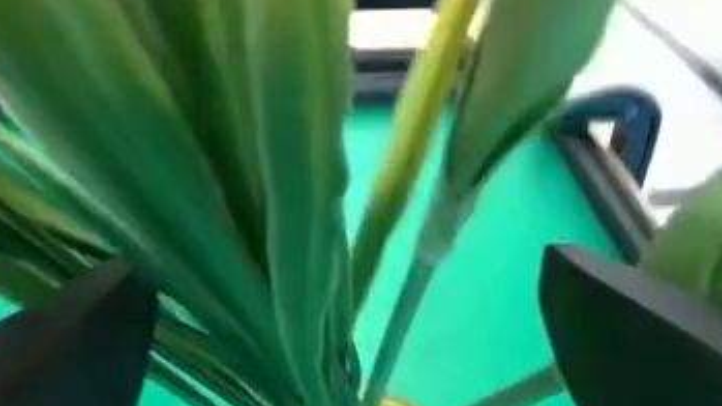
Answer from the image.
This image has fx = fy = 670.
1. How far is point [623, 131] located from the green stems @ [296, 216]? Report lengths in centimeters. Tell me briefly.
Roughly 43.8 centimetres in a straight line.
2. So how far away from us is point [615, 224] in this picture? Report lengths in centimeters. Tell me briefly.
40.8 centimetres, roughly.
3. Please compute the straight-line distance between point [52, 349] and point [615, 224]. Report lengths in centimeters. Answer in a sentence.
The distance is about 38.4 centimetres.
4. Which is further into the scene, the green stems @ [296, 216] or point [658, 30]? Answer in a sentence.
Point [658, 30] is more distant.
5. Could you figure out which of point [174, 5] and point [429, 357] is farther away? Tell me briefly.
Probably point [429, 357].
6. What is the depth value of point [170, 121]? Report lengths in centimeters. Tell me briefly.
About 8.5 centimetres from the camera.
7. Can you estimate how far point [429, 357] is from point [658, 30]? Report lengths in centimeters. Tell me briefly.
Just about 272.1 centimetres.
8. Report the depth value at point [623, 131]. Report lengths in centimeters. Tell me briefly.
About 48.2 centimetres.
